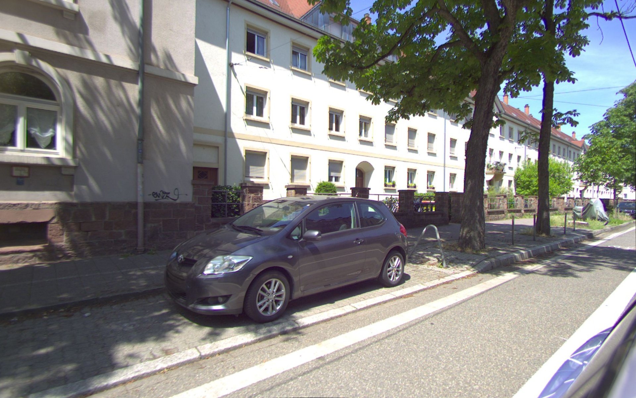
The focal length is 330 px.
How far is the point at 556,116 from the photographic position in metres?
12.9

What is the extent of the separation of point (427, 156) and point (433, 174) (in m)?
1.85

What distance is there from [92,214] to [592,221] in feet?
72.2

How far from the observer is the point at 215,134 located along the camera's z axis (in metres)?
14.9

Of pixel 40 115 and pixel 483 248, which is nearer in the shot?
pixel 40 115

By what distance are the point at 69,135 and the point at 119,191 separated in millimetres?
1388

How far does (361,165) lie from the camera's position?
21.8 metres

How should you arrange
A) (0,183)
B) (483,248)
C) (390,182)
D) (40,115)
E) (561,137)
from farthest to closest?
(561,137)
(390,182)
(483,248)
(40,115)
(0,183)

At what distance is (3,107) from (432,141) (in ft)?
85.2

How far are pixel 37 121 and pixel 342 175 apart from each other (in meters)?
15.5

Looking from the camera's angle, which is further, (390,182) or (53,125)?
(390,182)

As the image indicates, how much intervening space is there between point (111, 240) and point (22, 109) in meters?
2.91

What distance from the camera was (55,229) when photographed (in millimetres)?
6441

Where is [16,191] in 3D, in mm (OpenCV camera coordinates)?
(-5566, -73, 6150)

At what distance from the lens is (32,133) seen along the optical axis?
21.3 feet

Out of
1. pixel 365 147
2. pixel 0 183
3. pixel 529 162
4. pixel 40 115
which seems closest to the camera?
pixel 0 183

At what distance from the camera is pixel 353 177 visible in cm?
2067

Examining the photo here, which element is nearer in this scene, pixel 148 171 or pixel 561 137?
pixel 148 171

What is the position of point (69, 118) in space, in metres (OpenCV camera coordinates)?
(-4.90, -1.48, 6.60)

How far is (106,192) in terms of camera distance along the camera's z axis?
7.05m

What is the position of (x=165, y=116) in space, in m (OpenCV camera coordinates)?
(-3.53, -1.80, 7.82)

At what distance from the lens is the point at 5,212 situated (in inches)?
236

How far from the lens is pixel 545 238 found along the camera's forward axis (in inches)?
463
